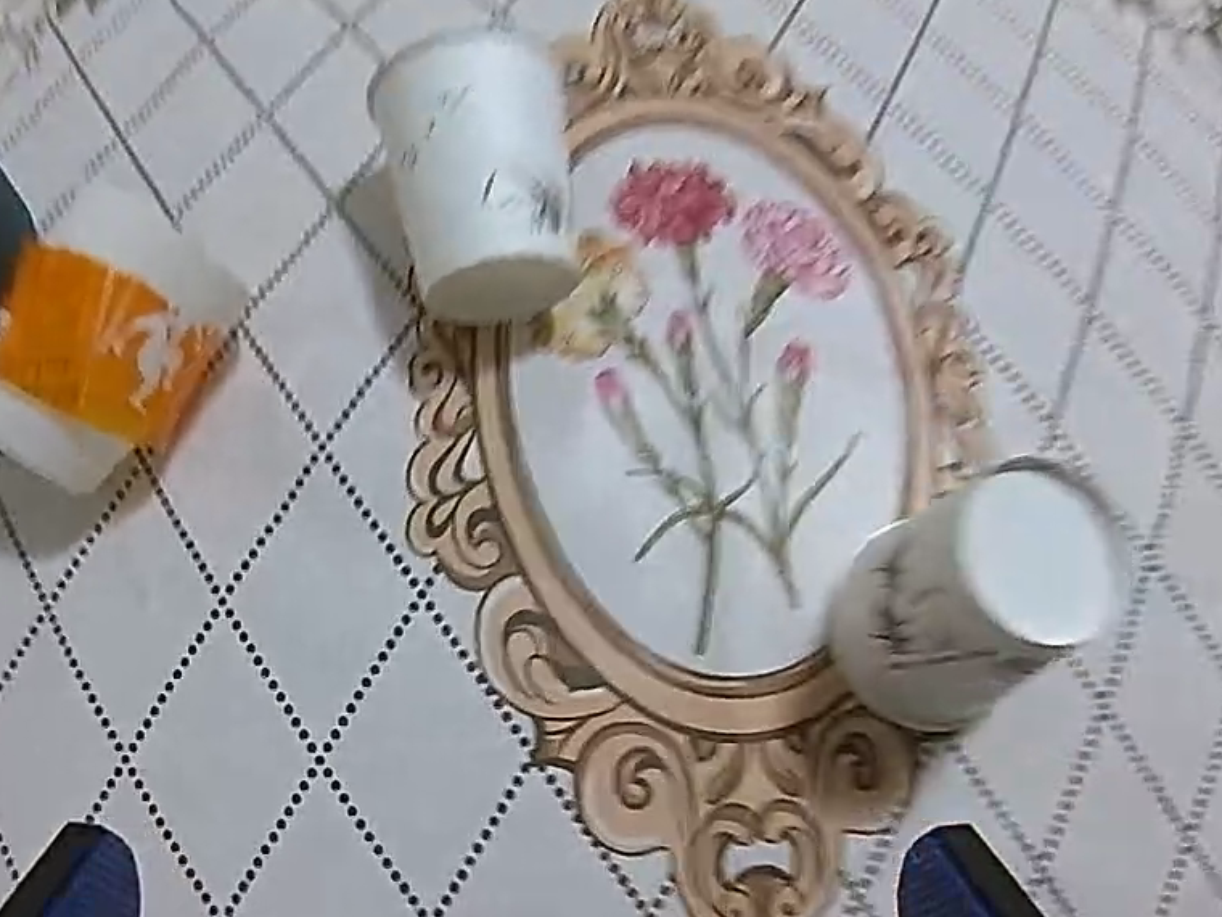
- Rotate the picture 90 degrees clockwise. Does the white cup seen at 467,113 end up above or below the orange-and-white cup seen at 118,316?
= below
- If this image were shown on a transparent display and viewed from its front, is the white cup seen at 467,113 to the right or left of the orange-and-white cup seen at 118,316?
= right
